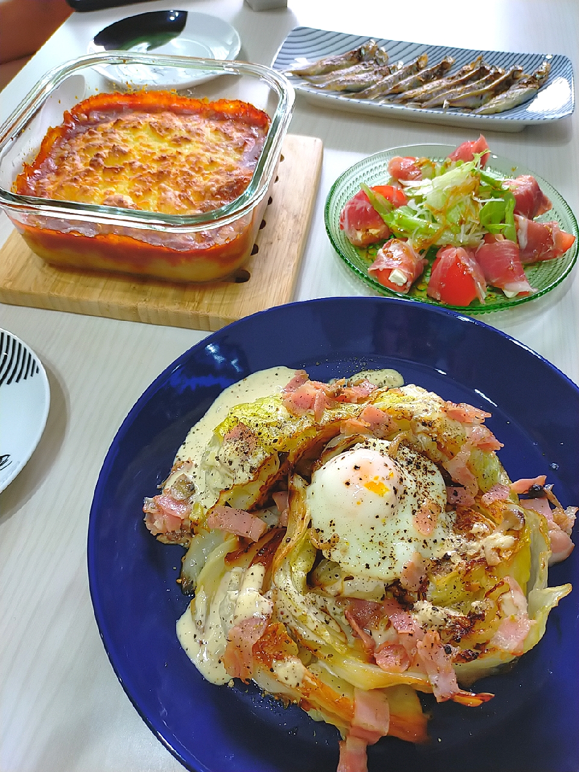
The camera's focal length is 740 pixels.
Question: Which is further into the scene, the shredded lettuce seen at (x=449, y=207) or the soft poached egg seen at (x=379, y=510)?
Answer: I'd go with the shredded lettuce.

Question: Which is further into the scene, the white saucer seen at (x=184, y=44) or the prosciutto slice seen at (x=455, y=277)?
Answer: I'd go with the white saucer.

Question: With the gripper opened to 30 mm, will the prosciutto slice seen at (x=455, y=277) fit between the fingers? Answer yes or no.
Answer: no

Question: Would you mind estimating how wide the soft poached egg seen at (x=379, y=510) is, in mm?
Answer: It's about 66 mm across.

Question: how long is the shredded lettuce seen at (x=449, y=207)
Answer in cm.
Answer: Maybe 9.7 cm.

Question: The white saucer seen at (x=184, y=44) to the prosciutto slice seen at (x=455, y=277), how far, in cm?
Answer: Best guess: 38.3 cm.

